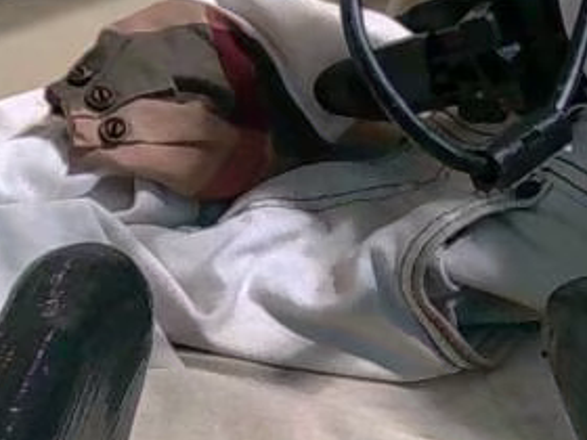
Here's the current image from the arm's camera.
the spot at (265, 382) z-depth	0.261 m
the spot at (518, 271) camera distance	0.271 m
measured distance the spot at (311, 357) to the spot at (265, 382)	0.019 m
